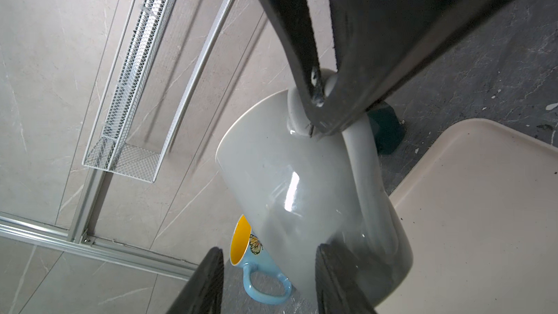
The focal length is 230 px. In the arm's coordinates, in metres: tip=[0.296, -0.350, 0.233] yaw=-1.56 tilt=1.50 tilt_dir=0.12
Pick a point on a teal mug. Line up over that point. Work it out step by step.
Teal mug: pixel (249, 257)
Going straight down, the gripper lands: below the picture
Error right in the picture: about -0.249 m
Error up in the picture: about 0.154 m
Picture right, in the arm's axes = (cos(yaw), sin(yaw)) = (cos(-1.56), sin(-1.56)) = (0.011, -1.000)
Picture up, in the arm's axes = (-sin(yaw), cos(yaw)) = (1.000, 0.011)
Move = error right * picture right + error up * picture up = -0.249 * (0.011, -1.000) + 0.154 * (1.000, 0.011) = (0.151, 0.251) m
New position = tip + move = (0.296, -0.350) + (0.151, 0.251) = (0.447, -0.099) m
Length of the move = sqrt(0.151^2 + 0.251^2) = 0.293 m
Lined up before the move (within 0.02 m)? 0.293 >= 0.02, so no
